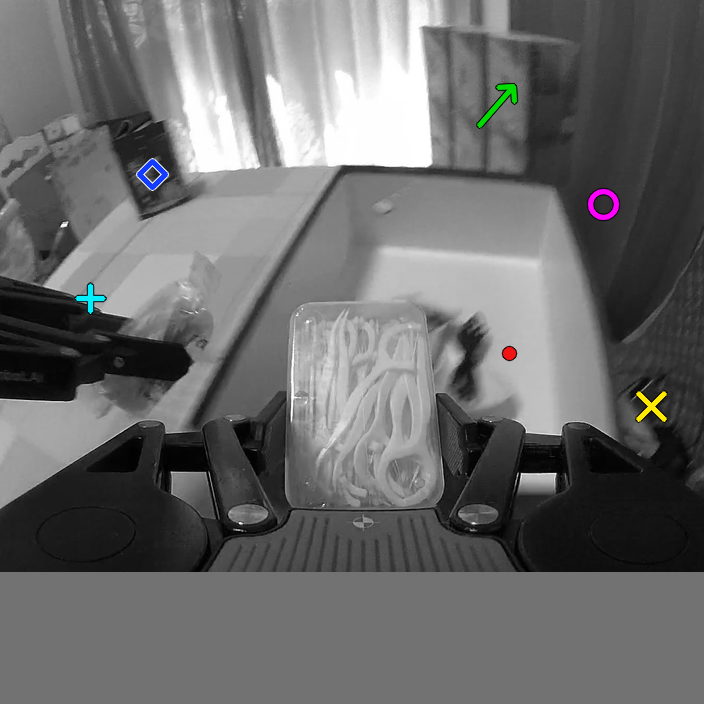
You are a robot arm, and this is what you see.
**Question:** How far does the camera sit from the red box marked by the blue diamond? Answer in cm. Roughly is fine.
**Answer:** 61 centimeters

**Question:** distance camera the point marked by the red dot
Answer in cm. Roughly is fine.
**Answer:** 35 centimeters

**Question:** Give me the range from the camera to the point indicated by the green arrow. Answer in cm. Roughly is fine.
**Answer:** 40 centimeters

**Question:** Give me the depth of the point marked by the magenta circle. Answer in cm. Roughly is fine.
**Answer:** 64 centimeters

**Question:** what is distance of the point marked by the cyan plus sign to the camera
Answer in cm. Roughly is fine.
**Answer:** 50 centimeters

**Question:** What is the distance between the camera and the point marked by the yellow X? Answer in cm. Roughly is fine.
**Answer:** 53 centimeters

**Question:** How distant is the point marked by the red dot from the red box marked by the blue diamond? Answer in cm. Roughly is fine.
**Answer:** 62 centimeters

